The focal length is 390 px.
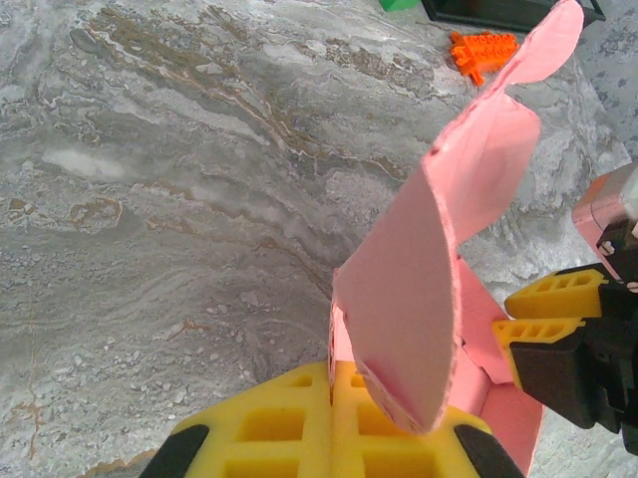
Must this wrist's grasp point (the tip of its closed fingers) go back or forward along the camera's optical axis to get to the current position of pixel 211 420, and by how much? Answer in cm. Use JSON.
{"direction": "back", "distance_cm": 2.8}

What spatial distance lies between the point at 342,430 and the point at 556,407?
0.655 feet

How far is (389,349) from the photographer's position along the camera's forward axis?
0.212 ft

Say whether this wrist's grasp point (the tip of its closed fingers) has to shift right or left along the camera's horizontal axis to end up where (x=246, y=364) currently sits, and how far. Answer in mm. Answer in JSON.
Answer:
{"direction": "left", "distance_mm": 40}

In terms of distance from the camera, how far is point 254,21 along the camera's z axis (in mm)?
270

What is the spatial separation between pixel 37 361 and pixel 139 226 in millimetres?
71

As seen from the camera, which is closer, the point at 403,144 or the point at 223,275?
the point at 223,275

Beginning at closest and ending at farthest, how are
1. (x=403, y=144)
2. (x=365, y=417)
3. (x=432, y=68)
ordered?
(x=365, y=417) < (x=403, y=144) < (x=432, y=68)

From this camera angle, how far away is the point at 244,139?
0.779 ft

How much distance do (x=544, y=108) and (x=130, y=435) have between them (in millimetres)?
520

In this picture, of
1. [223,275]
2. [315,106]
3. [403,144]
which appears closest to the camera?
[223,275]

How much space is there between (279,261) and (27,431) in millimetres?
132

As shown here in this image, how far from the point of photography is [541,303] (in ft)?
0.78

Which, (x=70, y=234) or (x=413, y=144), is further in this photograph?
(x=413, y=144)

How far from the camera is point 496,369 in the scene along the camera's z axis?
0.25m

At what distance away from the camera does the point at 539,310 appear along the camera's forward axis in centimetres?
24.0

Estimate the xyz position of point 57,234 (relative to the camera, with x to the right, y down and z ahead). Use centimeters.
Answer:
(-11.9, -0.2, 17.2)

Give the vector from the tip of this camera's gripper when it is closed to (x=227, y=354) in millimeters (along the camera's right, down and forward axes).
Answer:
(-49, 22, 102)

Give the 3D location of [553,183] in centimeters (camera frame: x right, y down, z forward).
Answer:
(25.0, -6.1, 42.2)

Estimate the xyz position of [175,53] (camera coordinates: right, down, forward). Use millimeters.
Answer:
(-88, -111, 231)

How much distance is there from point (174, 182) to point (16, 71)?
3.40 inches

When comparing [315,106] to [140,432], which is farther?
[315,106]

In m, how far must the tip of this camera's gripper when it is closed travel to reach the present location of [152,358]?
0.12

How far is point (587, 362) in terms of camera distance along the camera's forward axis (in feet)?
0.61

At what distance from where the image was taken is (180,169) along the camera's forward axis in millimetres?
211

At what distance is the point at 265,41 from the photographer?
269 mm

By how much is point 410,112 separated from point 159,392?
276 millimetres
